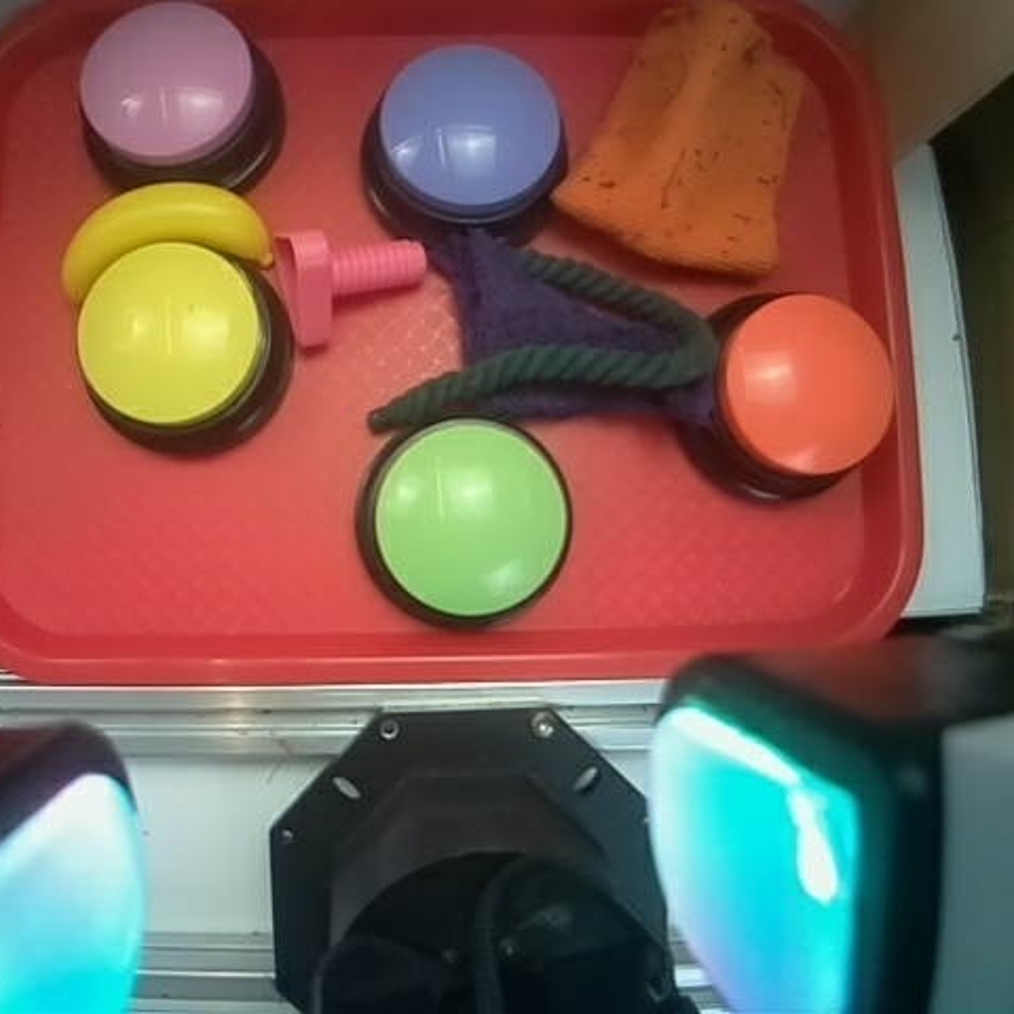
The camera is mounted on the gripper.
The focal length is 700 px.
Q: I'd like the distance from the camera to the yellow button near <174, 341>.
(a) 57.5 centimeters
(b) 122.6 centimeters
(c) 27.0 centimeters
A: (c)
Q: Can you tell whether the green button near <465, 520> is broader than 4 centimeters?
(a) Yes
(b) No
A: (a)
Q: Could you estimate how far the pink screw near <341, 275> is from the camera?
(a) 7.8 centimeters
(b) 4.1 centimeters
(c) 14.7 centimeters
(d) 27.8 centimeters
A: (d)
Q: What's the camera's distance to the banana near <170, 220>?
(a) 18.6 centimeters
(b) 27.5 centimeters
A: (b)
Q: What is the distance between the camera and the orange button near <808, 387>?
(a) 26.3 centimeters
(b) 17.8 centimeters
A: (a)
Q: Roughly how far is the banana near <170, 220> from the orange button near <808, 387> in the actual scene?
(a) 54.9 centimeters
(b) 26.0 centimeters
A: (b)
